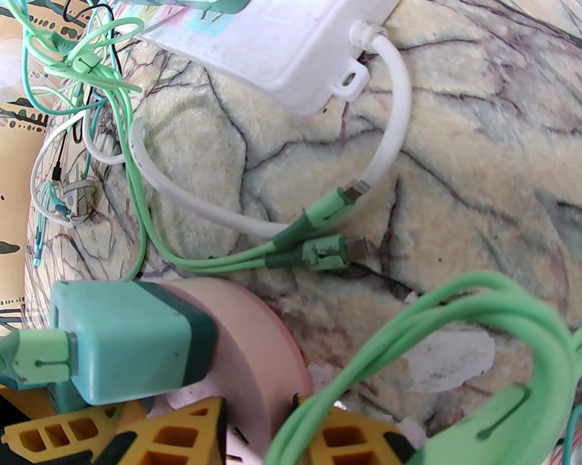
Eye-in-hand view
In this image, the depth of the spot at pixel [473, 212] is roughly 8 centimeters.
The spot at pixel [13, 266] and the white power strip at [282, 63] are 67 centimeters apart.
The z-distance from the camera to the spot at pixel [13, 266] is 47 centimeters.
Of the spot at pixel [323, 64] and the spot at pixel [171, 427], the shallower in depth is the spot at pixel [171, 427].
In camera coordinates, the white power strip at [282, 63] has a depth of 8 centimeters.
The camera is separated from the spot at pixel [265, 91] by 9 centimeters.
